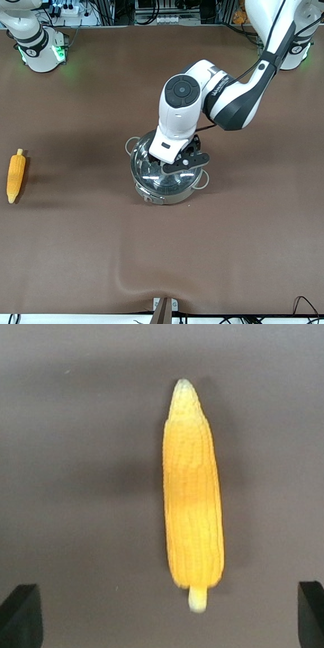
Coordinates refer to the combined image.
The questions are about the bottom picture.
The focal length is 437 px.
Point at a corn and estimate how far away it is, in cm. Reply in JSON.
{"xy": [193, 495], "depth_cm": 35.2}
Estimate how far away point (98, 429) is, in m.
0.388
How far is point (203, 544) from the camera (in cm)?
36.1
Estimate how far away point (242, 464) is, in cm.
38.8
